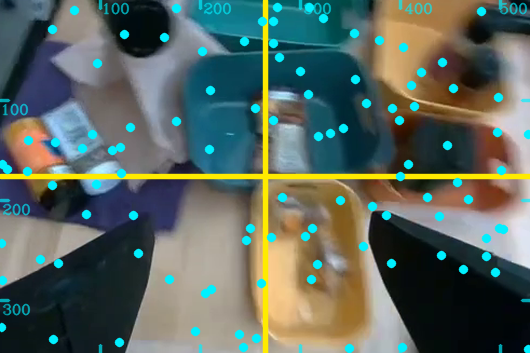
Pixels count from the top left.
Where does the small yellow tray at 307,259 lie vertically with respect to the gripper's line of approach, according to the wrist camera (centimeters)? down 16.8 cm
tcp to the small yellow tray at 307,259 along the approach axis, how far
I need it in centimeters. about 23.0 cm
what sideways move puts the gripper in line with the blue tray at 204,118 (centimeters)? left 3.7 cm
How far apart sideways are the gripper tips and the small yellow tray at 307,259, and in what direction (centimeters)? right 7.8 cm
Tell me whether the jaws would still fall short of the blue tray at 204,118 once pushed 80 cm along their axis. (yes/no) no
